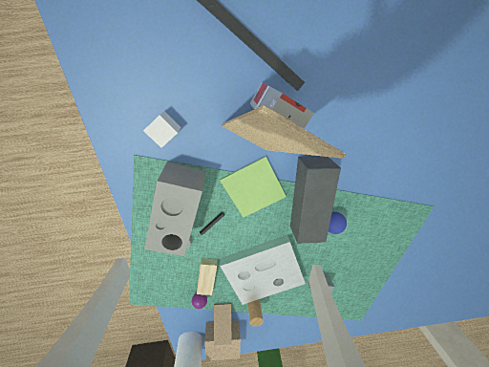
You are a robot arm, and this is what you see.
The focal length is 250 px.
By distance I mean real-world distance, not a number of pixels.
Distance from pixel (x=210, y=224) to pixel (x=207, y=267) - 10 cm
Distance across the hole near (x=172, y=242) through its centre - 3 cm
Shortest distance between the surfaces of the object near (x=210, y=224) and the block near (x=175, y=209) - 2 cm
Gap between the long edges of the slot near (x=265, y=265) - 2 cm
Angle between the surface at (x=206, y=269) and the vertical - 89°
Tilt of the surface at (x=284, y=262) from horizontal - 0°
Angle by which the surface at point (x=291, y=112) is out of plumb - 90°
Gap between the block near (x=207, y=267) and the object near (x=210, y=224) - 6 cm
